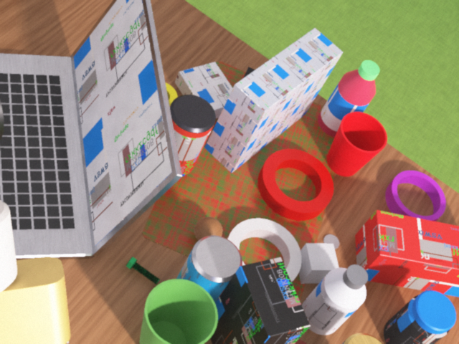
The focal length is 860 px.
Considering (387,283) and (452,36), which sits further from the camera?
(452,36)

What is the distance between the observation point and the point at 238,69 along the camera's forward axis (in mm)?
1423

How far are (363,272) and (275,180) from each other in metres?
0.235

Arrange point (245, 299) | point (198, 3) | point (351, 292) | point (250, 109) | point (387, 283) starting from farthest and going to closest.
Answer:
point (198, 3), point (387, 283), point (250, 109), point (351, 292), point (245, 299)

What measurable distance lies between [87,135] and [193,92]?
19.7cm

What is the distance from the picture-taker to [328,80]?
2.396 meters

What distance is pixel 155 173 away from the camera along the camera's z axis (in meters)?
1.049

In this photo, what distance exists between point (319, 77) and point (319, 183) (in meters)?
0.162

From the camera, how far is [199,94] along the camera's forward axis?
1330 mm

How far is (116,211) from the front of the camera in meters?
1.111

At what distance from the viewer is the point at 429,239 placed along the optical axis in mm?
1242

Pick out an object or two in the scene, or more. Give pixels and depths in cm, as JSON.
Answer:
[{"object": "bottle", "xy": [336, 299], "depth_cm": 112.1}, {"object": "ball", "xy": [208, 228], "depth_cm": 118.9}]

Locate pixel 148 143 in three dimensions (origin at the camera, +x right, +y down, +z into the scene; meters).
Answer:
(-0.101, -0.036, 1.075)

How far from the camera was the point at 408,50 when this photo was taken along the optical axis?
2565mm

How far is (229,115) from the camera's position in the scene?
4.040 feet

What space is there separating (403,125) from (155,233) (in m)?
1.339

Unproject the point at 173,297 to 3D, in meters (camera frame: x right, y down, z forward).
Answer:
(-0.071, 0.159, 1.090)
